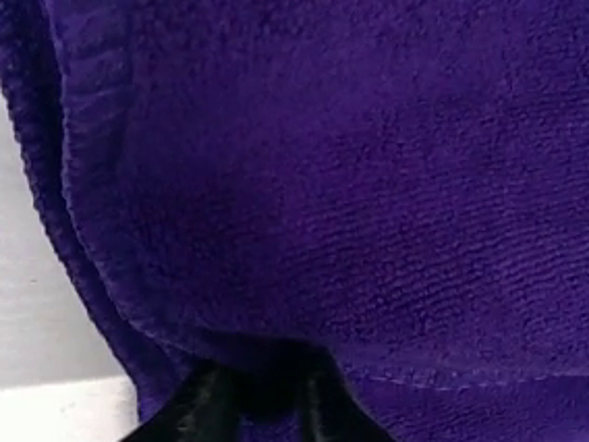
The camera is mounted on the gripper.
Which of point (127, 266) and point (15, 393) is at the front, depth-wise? Point (127, 266)
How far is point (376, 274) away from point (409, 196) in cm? 1.4 cm
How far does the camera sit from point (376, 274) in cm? 13.3 cm
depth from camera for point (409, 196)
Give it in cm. 12.8 cm
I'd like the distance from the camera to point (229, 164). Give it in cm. 11.7 cm
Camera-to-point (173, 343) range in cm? 12.9 cm
